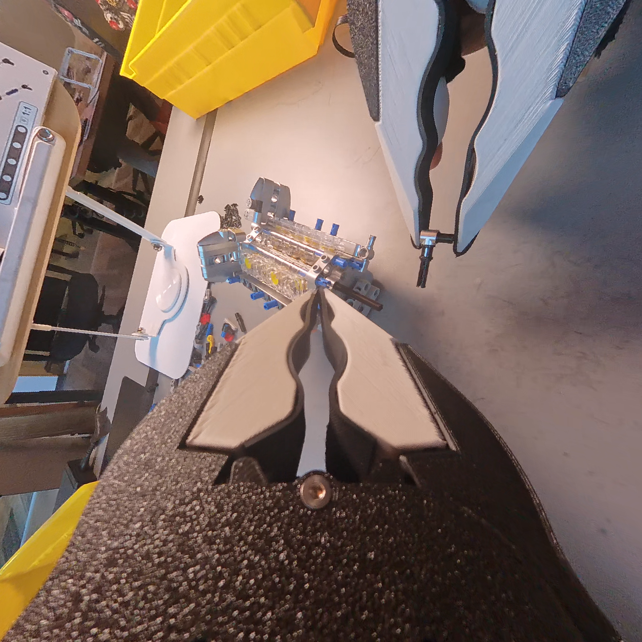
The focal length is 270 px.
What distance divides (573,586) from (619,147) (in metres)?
0.203

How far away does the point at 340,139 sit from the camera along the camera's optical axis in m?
0.257

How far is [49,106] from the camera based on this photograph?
253mm

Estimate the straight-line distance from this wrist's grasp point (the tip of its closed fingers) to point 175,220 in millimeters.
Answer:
385

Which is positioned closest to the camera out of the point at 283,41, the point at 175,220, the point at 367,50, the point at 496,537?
the point at 496,537

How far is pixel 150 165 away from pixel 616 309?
2.525m

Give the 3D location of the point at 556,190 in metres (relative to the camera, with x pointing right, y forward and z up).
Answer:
(0.135, 0.154, 0.075)

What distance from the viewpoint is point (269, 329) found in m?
0.104

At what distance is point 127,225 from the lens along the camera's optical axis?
0.353m

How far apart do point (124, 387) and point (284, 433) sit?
19.09 inches

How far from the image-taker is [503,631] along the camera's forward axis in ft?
0.123

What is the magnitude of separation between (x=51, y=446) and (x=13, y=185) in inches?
100.94

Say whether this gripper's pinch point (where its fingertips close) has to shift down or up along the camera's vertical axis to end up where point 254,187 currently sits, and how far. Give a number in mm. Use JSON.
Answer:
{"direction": "up", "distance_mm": 83}

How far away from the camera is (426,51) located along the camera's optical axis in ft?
0.341

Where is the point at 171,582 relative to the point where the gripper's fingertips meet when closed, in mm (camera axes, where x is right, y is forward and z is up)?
(-23, -112, -54)

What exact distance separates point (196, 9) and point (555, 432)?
454 millimetres

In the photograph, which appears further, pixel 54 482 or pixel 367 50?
pixel 54 482

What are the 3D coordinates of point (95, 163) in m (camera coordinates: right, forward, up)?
(-1.350, 1.610, 0.940)

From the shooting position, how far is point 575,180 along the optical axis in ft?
0.492

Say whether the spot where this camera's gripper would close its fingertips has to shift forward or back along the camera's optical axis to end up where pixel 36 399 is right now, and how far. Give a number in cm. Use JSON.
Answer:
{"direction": "forward", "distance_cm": 131.8}

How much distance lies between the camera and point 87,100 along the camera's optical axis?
4.451 ft

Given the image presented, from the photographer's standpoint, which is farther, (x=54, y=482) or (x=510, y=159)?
(x=54, y=482)

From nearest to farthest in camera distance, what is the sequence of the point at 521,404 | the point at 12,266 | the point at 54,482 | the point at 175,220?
1. the point at 521,404
2. the point at 12,266
3. the point at 175,220
4. the point at 54,482

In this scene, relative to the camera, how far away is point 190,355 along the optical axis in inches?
13.23

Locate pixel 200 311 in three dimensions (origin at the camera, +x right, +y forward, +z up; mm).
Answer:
(-153, 340, 12)

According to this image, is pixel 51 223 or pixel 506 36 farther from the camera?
pixel 51 223

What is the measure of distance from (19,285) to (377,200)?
1.009 ft
